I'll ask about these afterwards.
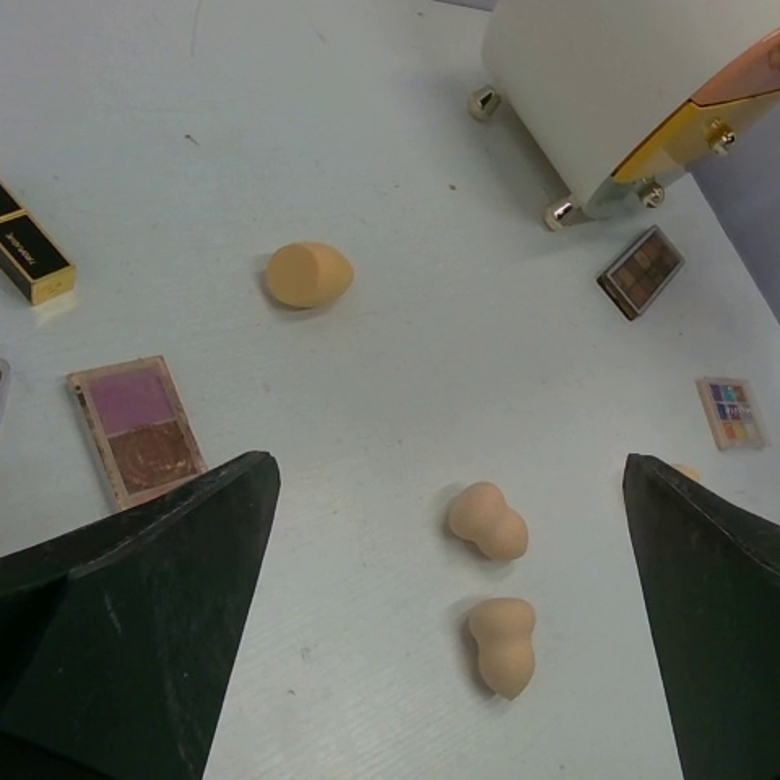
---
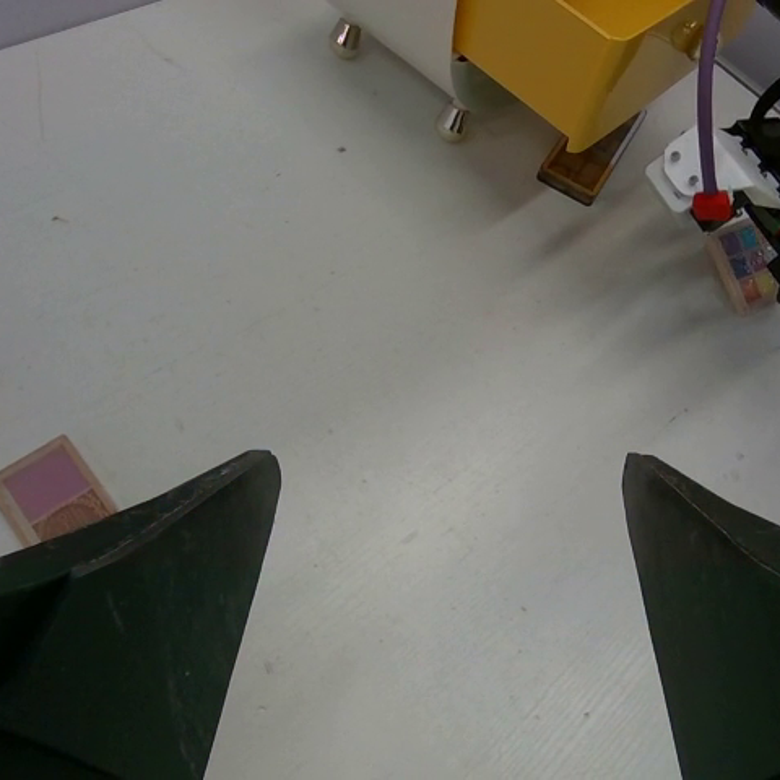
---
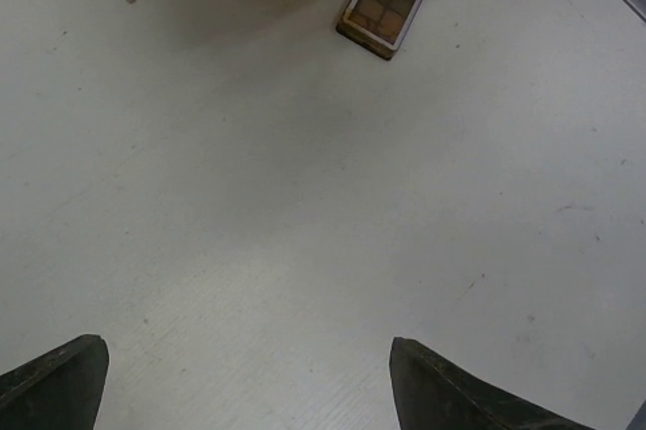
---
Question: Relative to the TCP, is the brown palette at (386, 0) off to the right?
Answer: yes

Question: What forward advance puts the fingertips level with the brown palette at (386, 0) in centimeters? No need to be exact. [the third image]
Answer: About 37cm, forward only.

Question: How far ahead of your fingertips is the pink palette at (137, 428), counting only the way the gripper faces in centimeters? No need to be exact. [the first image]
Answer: 11cm more.

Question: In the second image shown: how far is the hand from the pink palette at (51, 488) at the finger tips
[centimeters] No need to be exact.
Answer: My estimate: 31cm.

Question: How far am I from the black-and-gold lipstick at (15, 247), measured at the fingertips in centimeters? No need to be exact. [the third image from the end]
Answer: My estimate: 29cm.

